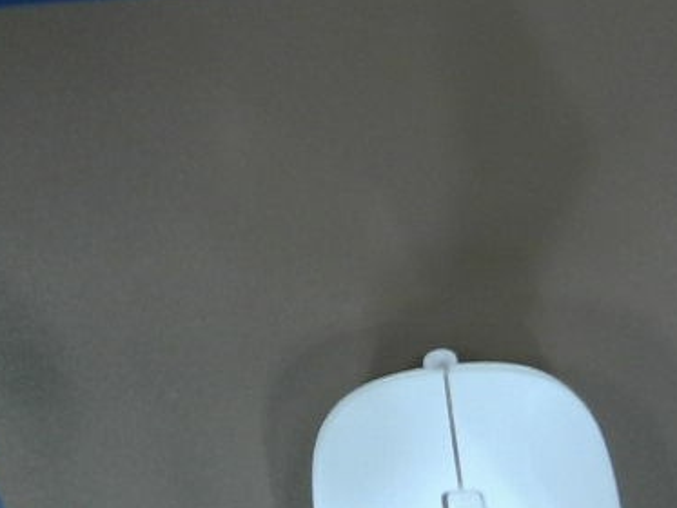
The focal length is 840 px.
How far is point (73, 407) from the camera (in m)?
0.167
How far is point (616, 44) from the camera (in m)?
0.134
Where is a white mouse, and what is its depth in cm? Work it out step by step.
Position in the image: (469, 505)
Edge pixels: (313, 490), (616, 490)
Apparent size = 616 − 313 = 303 px
Actual size ≈ 5.5 cm
Depth = focal length × actual size / apparent size = 840 × 5.5 / 303 = 15.2 cm
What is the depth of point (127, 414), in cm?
16.8
